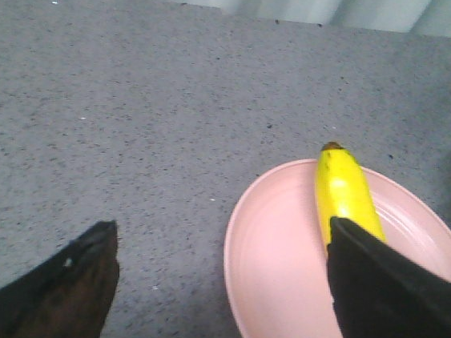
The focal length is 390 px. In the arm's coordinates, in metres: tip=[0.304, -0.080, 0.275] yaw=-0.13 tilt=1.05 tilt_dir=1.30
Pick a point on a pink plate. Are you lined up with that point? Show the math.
Pink plate: at (274, 257)
Going straight down, the gripper lands: below the image
Offset right in the image ≈ 0.084 m
Offset up in the image ≈ 0.077 m
Image right, in the arm's axes = (cos(yaw), sin(yaw)) = (cos(-0.13), sin(-0.13)) = (0.992, -0.130)
Image up, in the arm's axes = (-sin(yaw), cos(yaw)) = (0.130, 0.992)
Move = offset right * image right + offset up * image up = 0.084 * (0.992, -0.130) + 0.077 * (0.130, 0.992) = (0.093, 0.065) m
New position = tip + move = (0.304, -0.080) + (0.093, 0.065) = (0.397, -0.015) m
Length of the move = sqrt(0.093^2 + 0.065^2) = 0.113 m
Lined up (within 0.02 m)? 0.113 >= 0.02, so no
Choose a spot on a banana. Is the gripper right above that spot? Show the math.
Banana: at (344, 197)
Going straight down, the gripper lands: below the image
Offset right in the image ≈ 0.118 m
Offset up in the image ≈ 0.104 m
Image right, in the arm's axes = (cos(yaw), sin(yaw)) = (cos(-0.13), sin(-0.13)) = (0.992, -0.130)
Image up, in the arm's axes = (-sin(yaw), cos(yaw)) = (0.130, 0.992)
Move = offset right * image right + offset up * image up = 0.118 * (0.992, -0.130) + 0.104 * (0.130, 0.992) = (0.131, 0.088) m
New position = tip + move = (0.304, -0.080) + (0.131, 0.088) = (0.435, 0.008) m
Length of the move = sqrt(0.131^2 + 0.088^2) = 0.158 m
Lined up (within 0.02 m)? 0.158 >= 0.02, so no
